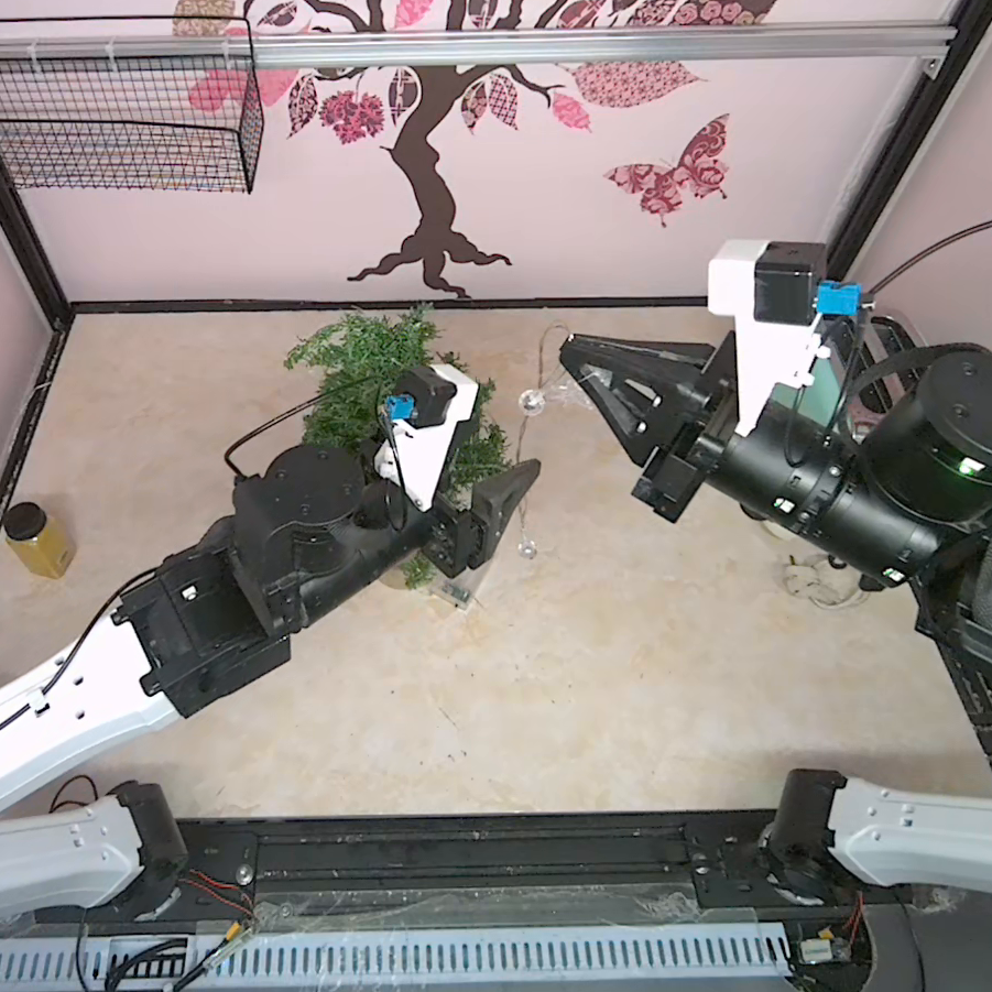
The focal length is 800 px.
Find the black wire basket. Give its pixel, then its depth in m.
(82, 106), 0.971 m
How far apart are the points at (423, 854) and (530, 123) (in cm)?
86.6
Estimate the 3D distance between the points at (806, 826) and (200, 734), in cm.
57.3
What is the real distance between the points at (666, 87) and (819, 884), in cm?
87.3
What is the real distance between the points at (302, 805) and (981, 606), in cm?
64.9
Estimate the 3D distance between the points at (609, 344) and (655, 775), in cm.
57.7
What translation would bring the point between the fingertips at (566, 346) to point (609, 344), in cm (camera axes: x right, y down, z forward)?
2.1, -0.1, -1.6
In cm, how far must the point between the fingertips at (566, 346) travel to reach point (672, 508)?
10.9
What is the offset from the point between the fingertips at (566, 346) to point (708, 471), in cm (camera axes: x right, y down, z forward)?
5.5, 6.5, -7.2
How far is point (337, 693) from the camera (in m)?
0.86
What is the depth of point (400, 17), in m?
0.94
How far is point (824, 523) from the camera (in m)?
0.40
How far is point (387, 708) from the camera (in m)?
0.86
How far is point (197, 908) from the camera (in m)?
0.73
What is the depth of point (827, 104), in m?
1.06
